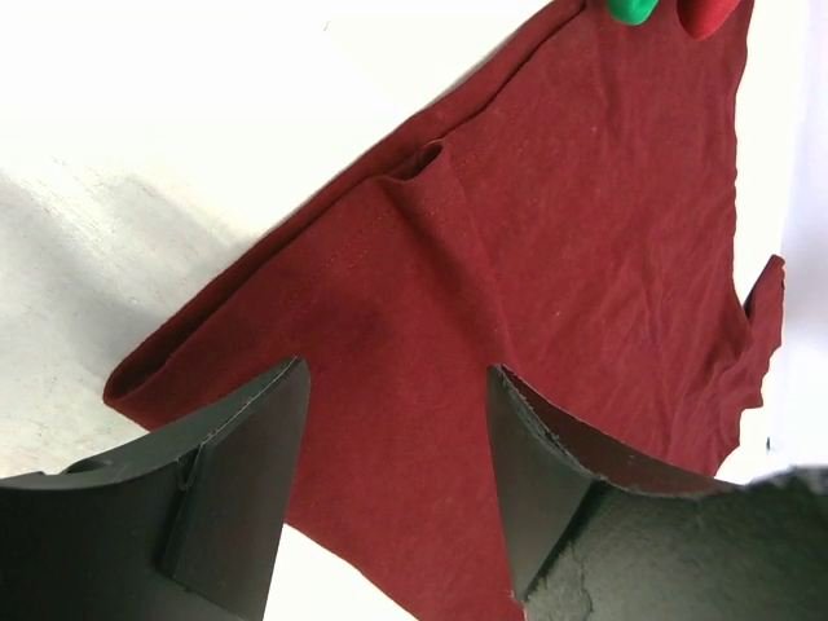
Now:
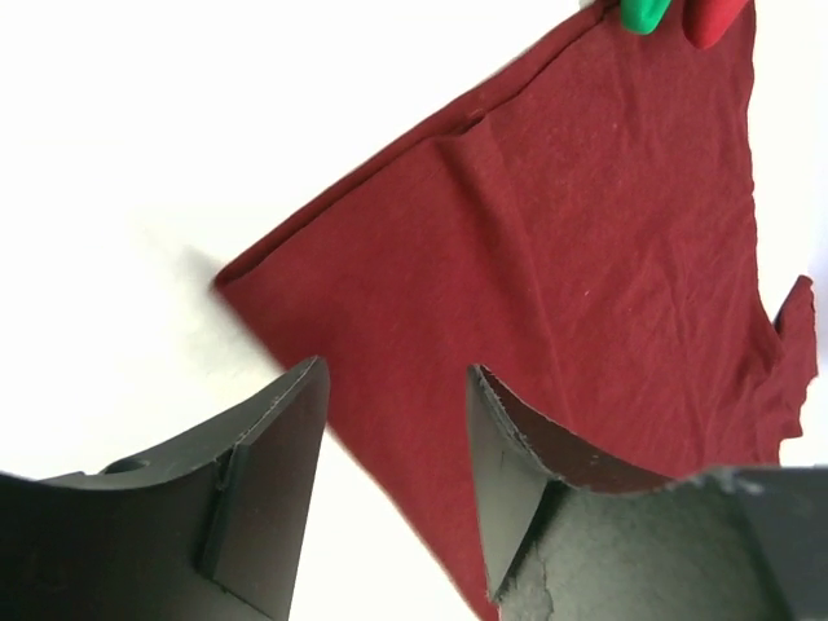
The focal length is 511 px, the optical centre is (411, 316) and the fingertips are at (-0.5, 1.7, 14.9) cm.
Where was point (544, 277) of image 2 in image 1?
[512, 305]
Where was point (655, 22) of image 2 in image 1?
[647, 11]
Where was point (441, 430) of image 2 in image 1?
[399, 481]
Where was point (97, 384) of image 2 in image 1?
out of view
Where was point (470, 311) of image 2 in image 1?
[428, 357]
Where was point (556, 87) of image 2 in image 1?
[529, 93]
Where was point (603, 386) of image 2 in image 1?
[574, 400]
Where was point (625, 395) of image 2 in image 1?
[596, 403]
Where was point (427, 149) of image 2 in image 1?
[372, 188]
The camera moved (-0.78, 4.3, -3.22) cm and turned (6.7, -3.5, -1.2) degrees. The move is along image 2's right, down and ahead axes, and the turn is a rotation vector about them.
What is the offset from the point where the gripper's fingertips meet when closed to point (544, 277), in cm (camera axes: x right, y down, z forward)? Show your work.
Match in image 1: (512, 305)
Lens distortion: small
Without the rotation = (512, 305) rotated by (-6.7, 3.5, 1.2) degrees = (545, 368)
Parallax in y = 368 − 277 = 91 px
Pixels from centre = 368 − 316 = 52 px
Depth = (focal length × move down − pixels from centre × move ahead) / parallax = (511 × 4.3 − 52 × (-3.22)) / 91 = (2197.3 − (-167.44)) / 91 = 2364.74 / 91 = 26.0 cm
Right of the camera = (x − centre x) × depth / focal length = (544 − 411) × 26.0 / 511 = 6.8 cm
Down from the camera = (y − centre y) × depth / focal length = (277 − 316) × 26.0 / 511 = -2.0 cm
From the fingertips = (right, down, depth) − fingertips = (6.8, -2.0, 26.0) − (-0.5, 1.7, 14.9) = (7.3, -3.7, 11.1) cm
Between the fingers? no
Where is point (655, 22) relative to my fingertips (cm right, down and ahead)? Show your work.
Match in image 1: (647, 11)
Lens distortion: small
Without the rotation = (647, 11) rotated by (-6.7, 3.5, 1.2) degrees = (676, 85)
Parallax in y = 85 − 22 = 63 px
Pixels from centre = 85 − 316 = -231 px
Depth = (focal length × move down − pixels from centre × move ahead) / parallax = (511 × 4.3 − (-231) × (-3.22)) / 63 = (2197.3 − 743.82) / 63 = 1453.48 / 63 = 23.1 cm
Right of the camera ≈ 11.3 cm
Down from the camera ≈ -13.5 cm
From the fingertips = (right, down, depth) − fingertips = (11.3, -13.5, 23.1) − (-0.5, 1.7, 14.9) = (11.8, -15.2, 8.2) cm
Between the fingers? no
